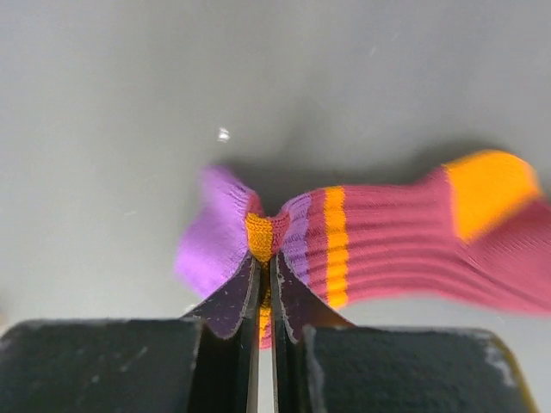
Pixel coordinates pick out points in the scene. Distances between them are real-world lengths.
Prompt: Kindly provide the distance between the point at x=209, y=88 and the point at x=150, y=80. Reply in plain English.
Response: Close to 1.2 inches.

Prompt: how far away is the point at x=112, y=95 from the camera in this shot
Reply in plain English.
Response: About 6.9 inches.

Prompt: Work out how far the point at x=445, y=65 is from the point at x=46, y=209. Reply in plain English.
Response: roughly 9.1 inches

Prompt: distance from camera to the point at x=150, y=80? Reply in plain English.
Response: Around 6.7 inches.

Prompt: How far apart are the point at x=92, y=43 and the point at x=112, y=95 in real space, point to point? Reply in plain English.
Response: 1.0 inches or so.

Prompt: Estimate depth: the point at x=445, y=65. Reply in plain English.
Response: Looks like 6.1 inches.

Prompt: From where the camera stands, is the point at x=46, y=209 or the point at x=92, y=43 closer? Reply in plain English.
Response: Pretty sure it's the point at x=92, y=43.

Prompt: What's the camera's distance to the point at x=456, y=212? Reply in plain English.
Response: It's 6.3 inches away.

